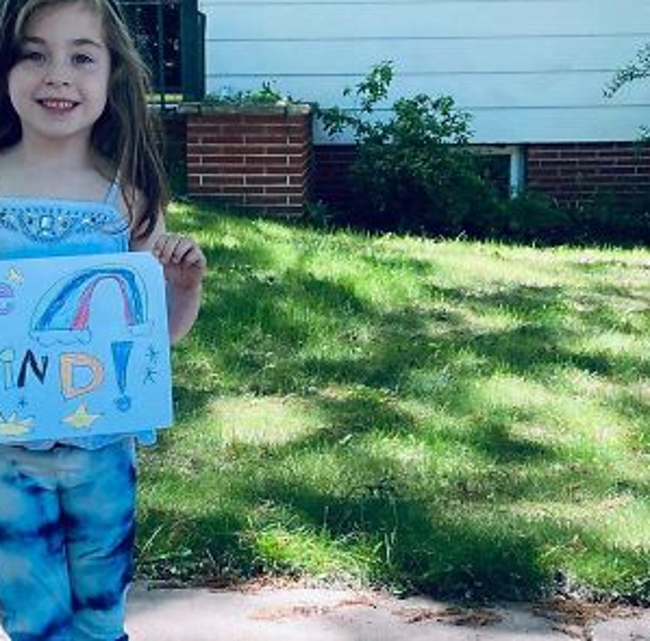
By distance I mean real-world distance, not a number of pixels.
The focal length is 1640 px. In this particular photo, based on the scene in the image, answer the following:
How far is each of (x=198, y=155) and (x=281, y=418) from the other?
18.5 ft

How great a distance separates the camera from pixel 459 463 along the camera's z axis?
5.84 meters

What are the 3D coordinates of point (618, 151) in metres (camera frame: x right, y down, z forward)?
(2.37, -1.37, 13.52)

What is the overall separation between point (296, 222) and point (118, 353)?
8705 mm

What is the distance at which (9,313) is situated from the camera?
293 cm

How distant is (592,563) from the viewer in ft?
15.8

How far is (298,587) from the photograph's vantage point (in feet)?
15.4

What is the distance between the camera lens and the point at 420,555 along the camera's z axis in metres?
4.84

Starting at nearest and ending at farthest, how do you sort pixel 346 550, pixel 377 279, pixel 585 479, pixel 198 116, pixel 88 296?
pixel 88 296 → pixel 346 550 → pixel 585 479 → pixel 377 279 → pixel 198 116

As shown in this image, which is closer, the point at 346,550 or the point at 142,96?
the point at 142,96

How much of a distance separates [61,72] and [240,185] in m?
8.84

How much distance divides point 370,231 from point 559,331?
4.13m

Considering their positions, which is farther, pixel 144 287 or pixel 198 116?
pixel 198 116

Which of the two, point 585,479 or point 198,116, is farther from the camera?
point 198,116

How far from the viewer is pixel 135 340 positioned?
299 cm

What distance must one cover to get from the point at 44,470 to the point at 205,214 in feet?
26.0

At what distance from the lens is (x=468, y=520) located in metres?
5.18

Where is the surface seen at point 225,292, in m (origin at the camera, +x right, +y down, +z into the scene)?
(-0.52, -0.15, 8.46)

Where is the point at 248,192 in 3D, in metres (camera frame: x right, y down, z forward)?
(-0.55, -0.92, 11.83)

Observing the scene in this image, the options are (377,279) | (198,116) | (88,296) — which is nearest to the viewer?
(88,296)

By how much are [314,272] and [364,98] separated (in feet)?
14.2

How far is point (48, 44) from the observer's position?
3005mm

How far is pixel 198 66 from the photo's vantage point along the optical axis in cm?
1345
